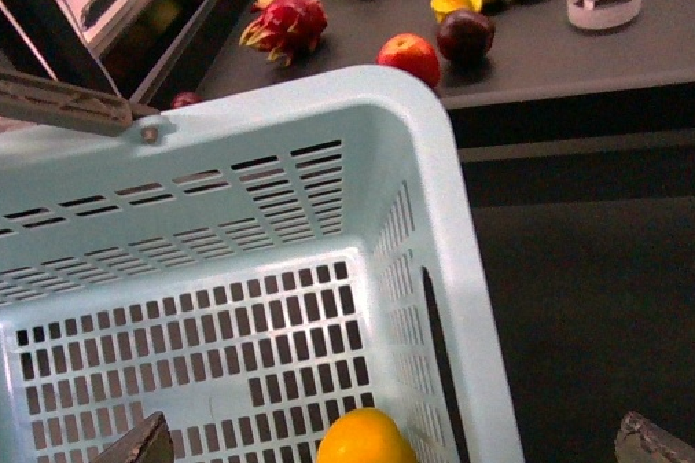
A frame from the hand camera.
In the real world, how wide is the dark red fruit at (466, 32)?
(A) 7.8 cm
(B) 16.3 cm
(A)

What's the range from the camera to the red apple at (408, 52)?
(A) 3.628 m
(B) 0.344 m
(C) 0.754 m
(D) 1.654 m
(C)

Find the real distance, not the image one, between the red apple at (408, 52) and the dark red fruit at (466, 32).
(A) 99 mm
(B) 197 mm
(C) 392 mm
(A)

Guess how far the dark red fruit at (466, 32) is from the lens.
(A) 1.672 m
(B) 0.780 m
(B)

